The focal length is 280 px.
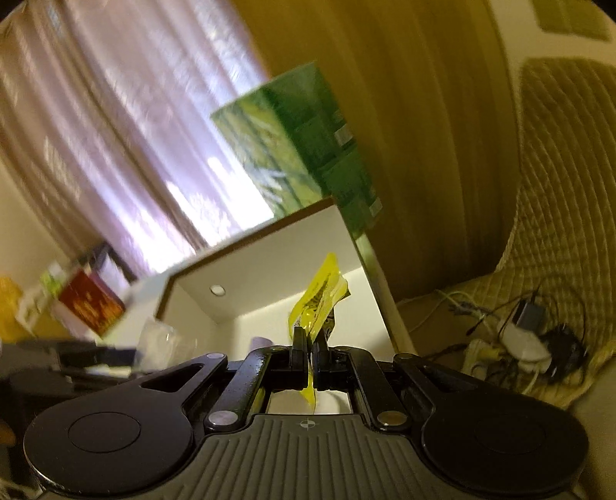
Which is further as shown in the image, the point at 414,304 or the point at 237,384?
the point at 414,304

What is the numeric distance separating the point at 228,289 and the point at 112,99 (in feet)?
4.47

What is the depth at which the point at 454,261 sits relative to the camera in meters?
0.73

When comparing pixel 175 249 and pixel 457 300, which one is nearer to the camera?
pixel 457 300

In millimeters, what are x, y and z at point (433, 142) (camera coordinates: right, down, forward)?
(265, -260, 525)

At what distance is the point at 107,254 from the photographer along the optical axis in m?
1.42

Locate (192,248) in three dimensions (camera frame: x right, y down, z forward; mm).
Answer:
(-656, -101, 1557)

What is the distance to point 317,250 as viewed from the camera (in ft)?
1.18

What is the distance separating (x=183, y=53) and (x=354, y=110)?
3.484ft

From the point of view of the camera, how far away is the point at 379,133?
0.51 metres

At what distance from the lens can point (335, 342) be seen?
12.50 inches

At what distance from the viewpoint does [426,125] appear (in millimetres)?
503

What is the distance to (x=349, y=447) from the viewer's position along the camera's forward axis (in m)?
0.05

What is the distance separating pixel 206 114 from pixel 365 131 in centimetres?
99.5

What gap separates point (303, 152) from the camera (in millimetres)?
343

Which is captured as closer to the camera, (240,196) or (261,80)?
(261,80)

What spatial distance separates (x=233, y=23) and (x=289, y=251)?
3.964 feet

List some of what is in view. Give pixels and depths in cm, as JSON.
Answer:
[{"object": "floss case", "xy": [158, 342], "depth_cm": 19.3}, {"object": "power strip", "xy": [520, 342], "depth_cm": 41.0}, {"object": "red box", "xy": [91, 308], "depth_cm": 54.3}, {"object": "yellow snack sachet", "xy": [320, 300], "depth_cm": 12.9}]
